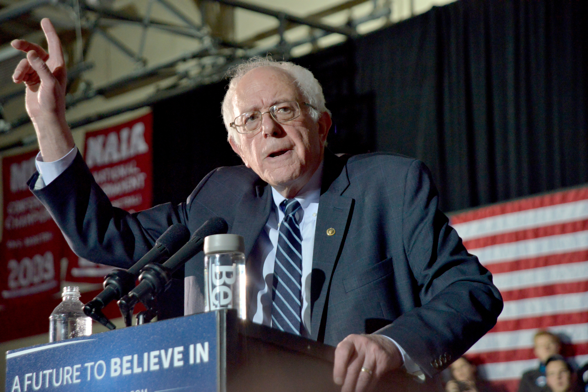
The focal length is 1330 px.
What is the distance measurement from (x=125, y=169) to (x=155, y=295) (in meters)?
11.4

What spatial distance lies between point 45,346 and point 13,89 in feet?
46.5

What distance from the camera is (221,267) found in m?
2.05

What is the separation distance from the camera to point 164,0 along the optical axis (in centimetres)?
1213

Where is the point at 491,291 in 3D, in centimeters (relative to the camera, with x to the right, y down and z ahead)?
(39, 19, 263)

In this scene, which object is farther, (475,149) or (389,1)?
(389,1)

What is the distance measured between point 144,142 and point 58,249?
158 centimetres

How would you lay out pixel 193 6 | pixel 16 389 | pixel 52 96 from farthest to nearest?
pixel 193 6 → pixel 52 96 → pixel 16 389

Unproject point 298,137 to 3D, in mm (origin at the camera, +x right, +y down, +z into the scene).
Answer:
(13, -156, 3537)

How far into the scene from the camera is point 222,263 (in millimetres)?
2070

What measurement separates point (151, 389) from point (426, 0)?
30.4 ft

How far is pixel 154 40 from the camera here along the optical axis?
14.9 meters

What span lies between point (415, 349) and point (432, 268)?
1.93 feet

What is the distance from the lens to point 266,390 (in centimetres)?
181

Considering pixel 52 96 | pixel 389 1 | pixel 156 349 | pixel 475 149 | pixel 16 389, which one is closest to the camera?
pixel 156 349

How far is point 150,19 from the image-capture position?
12.4 m

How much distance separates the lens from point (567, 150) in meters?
8.08

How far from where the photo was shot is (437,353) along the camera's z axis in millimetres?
2326

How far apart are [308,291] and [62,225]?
26.1 inches

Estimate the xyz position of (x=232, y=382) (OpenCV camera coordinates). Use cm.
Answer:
(-8, 24, 173)

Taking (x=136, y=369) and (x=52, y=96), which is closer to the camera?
(x=136, y=369)

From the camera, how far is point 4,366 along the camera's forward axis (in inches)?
630

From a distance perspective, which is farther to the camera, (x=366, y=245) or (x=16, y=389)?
(x=366, y=245)
